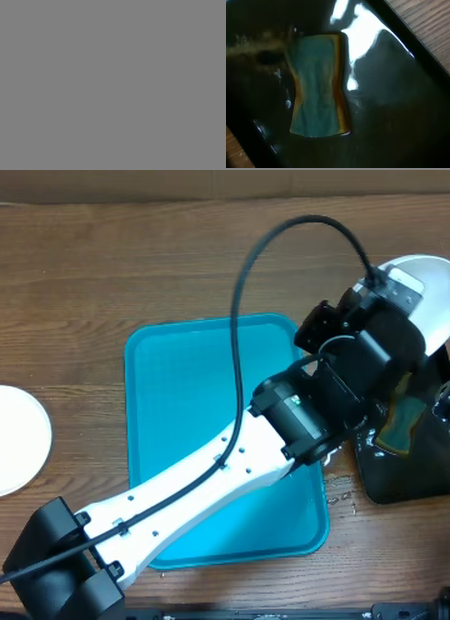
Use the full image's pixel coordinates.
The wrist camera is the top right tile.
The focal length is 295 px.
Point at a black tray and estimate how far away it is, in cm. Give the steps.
Pixel: (395, 144)
Endpoints: (245, 151), (399, 19)
Span in pixels = sqrt((399 - 245)^2 + (151 - 19)^2) = 203 px
Real span: about 19.1 cm
Distance from the camera = focal length * real span / span in pixels = 295 * 19.1 / 203 = 27.8 cm
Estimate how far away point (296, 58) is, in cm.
27.4
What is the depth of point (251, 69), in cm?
31.6
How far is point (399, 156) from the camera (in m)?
0.27
